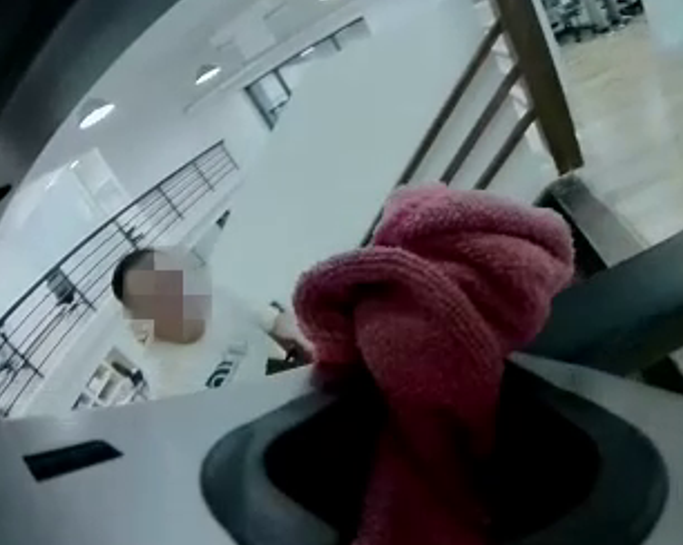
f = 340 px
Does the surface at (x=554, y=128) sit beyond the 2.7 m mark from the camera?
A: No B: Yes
A
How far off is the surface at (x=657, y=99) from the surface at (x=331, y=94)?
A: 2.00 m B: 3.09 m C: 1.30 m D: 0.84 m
A
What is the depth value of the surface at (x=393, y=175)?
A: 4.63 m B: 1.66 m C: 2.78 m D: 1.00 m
B
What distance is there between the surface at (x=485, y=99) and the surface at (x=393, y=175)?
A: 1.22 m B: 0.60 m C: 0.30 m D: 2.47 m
B
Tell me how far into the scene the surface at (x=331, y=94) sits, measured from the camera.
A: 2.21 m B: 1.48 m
B
